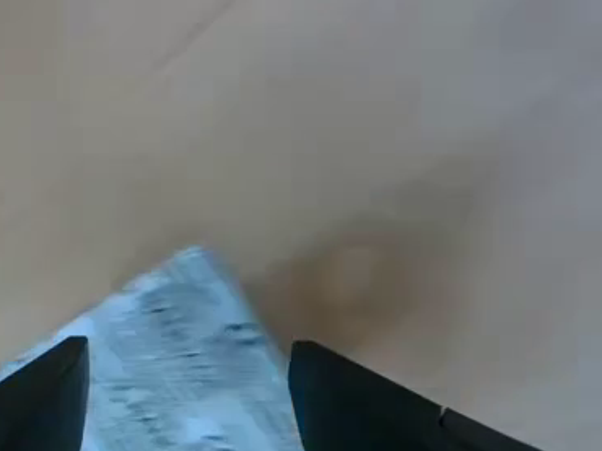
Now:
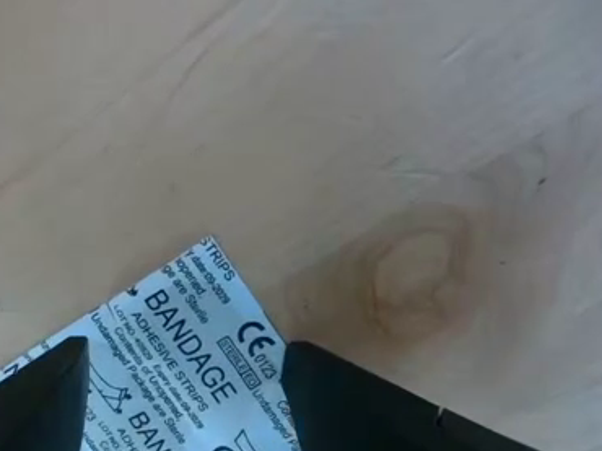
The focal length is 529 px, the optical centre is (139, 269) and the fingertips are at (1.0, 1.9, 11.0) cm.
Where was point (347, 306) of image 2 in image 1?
[317, 301]
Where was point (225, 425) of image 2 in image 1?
[218, 416]
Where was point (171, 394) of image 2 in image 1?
[166, 386]
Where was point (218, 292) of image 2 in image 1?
[207, 292]
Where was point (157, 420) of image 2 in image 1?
[153, 410]
